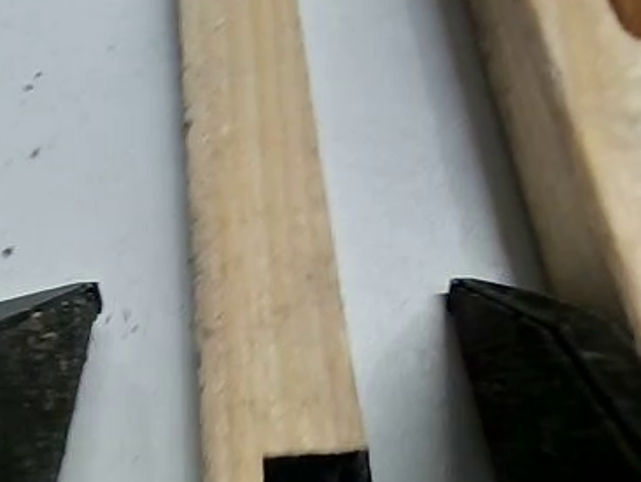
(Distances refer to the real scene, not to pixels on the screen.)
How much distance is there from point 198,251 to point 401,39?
0.070 meters

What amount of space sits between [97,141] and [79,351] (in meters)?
0.056

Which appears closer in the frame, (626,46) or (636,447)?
(636,447)

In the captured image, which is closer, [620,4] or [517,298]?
[517,298]

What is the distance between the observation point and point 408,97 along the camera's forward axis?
12.0cm

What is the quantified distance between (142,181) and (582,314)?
3.38 inches

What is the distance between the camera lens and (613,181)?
0.281 ft

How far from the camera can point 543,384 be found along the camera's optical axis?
69 millimetres

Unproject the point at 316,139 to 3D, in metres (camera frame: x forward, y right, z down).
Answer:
(0.099, -0.001, -0.019)

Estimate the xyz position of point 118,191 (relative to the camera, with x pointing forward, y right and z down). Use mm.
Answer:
(112, -44, -11)

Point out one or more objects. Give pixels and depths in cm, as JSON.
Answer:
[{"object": "short crossbar", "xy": [253, 212], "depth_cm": 9.5}]

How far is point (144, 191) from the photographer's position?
0.368ft

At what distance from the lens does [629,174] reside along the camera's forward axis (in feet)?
0.282

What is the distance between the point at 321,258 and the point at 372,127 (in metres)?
0.040

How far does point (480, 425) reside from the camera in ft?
0.308

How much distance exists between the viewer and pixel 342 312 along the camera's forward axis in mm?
88

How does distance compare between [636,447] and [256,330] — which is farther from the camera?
[256,330]

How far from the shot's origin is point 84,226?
10.9cm
